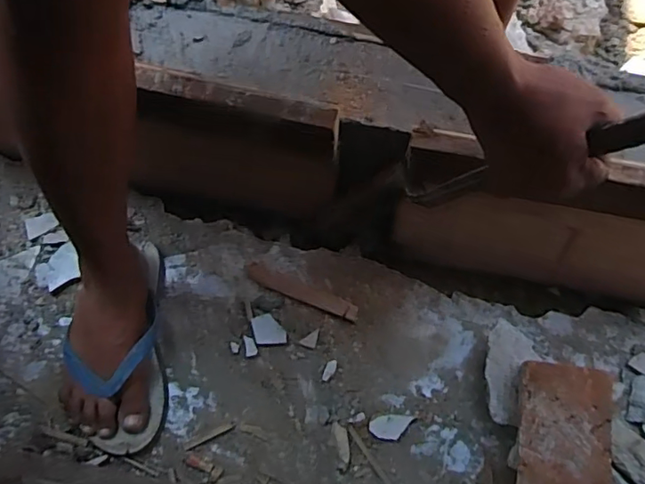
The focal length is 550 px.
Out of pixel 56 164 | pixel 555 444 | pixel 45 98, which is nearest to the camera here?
pixel 45 98

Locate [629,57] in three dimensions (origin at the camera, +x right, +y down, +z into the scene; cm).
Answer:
(66.3, -39.9, 119.0)

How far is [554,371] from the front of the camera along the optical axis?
23.80 inches

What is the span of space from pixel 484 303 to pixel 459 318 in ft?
0.130

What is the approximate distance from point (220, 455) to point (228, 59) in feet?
1.509

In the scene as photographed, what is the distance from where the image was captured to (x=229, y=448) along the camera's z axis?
24.62 inches

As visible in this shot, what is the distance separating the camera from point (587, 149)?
36.3cm

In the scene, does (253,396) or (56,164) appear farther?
(253,396)

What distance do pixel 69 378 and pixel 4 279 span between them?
0.614 feet

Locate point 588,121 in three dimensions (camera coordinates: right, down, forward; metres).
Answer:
(0.171, -0.077, 0.354)

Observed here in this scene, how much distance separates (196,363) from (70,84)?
0.361 meters

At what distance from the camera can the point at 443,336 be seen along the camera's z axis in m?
0.710

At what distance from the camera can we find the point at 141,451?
612 mm

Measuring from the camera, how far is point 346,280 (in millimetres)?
735

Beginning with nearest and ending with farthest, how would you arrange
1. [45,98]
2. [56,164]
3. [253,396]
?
1. [45,98]
2. [56,164]
3. [253,396]

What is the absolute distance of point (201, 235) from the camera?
2.490 feet

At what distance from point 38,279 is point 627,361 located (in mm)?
761

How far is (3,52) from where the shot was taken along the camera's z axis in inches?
15.63

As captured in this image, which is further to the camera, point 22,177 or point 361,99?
point 22,177

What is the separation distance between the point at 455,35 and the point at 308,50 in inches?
15.65

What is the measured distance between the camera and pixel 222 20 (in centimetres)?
68.4

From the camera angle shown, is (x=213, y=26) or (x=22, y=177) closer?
(x=213, y=26)

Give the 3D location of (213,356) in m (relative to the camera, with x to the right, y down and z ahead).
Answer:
(-0.134, 0.140, 0.673)
